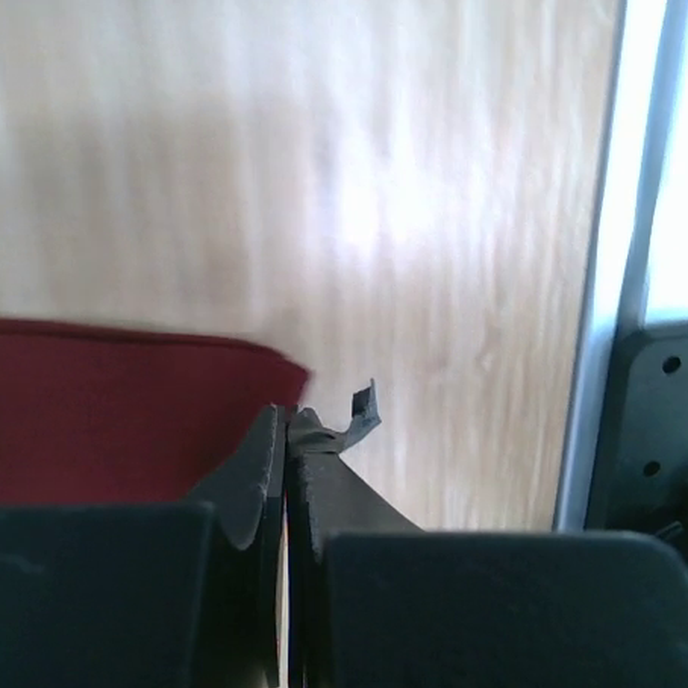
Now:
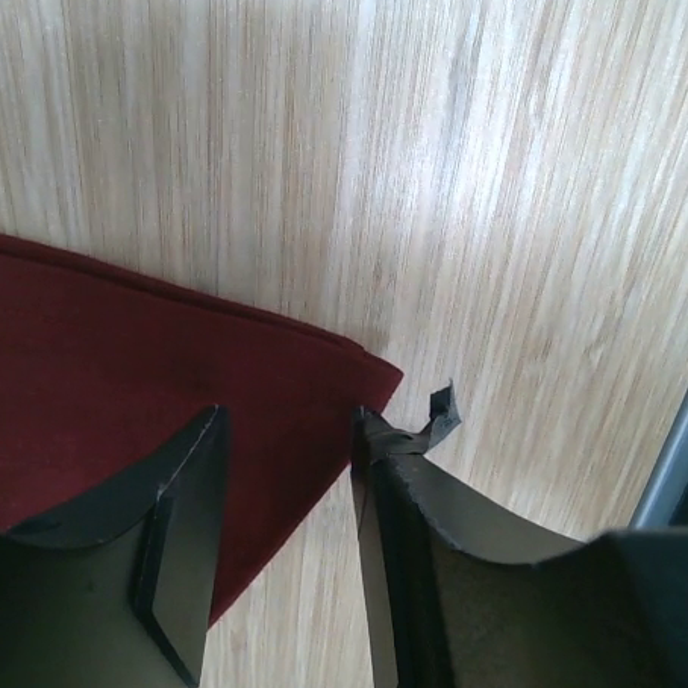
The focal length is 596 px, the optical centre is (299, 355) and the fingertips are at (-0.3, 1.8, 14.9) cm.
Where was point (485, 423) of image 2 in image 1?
[408, 430]
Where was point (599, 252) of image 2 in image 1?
[468, 278]
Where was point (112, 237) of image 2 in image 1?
[71, 299]
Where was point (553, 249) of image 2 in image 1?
[430, 281]
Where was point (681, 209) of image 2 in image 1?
[524, 236]
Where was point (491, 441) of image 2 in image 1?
[417, 445]
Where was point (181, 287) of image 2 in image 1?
[132, 331]
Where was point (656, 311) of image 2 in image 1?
[527, 318]
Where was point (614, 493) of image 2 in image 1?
[534, 476]
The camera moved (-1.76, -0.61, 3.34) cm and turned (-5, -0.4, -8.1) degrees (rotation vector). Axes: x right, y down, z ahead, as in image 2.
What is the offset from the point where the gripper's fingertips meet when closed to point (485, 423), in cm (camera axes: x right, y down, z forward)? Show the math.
Same point in image 1: (408, 430)
Lens distortion: small
Without the rotation = (408, 430) rotated by (5, 0.4, 8.1) degrees = (403, 393)
Parallax in x = 403 - 485 = -82 px
Pixels from centre = 403 - 299 = 104 px
Depth = (focal length * move right - pixels from centre * move ahead) / parallax = (596 * (-1.76) - 104 * 3.34) / (-82) = (-1048.96 - 347.36) / (-82) = -1396.32 / (-82) = 17.0 cm
Right of the camera = (x - centre x) * depth / focal length = (485 - 299) * 17.0 / 596 = 5.3 cm
Down from the camera = (y - centre y) * depth / focal length = (423 - 355) * 17.0 / 596 = 1.9 cm
Offset = (right, down, depth) - fingertips = (5.3, 1.9, 17.0) - (-0.3, 1.8, 14.9) = (5.6, 0.1, 2.1) cm
If I closed now, would that point be between the fingertips? no
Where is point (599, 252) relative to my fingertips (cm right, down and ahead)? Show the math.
Same point in image 1: (468, 278)
Lens distortion: small
Without the rotation = (468, 278) rotated by (5, 0.4, 8.1) degrees = (488, 250)
Parallax in x = 488 - 599 = -111 px
Pixels from centre = 488 - 299 = 189 px
Depth = (focal length * move right - pixels from centre * move ahead) / parallax = (596 * (-1.76) - 189 * 3.34) / (-111) = (-1048.96 - 631.26) / (-111) = -1680.22 / (-111) = 15.1 cm
Right of the camera = (x - centre x) * depth / focal length = (599 - 299) * 15.1 / 596 = 7.6 cm
Down from the camera = (y - centre y) * depth / focal length = (252 - 355) * 15.1 / 596 = -2.6 cm
Offset = (right, down, depth) - fingertips = (7.6, -2.6, 15.1) - (-0.3, 1.8, 14.9) = (7.9, -4.4, 0.2) cm
If I closed now, would that point be between the fingertips? no
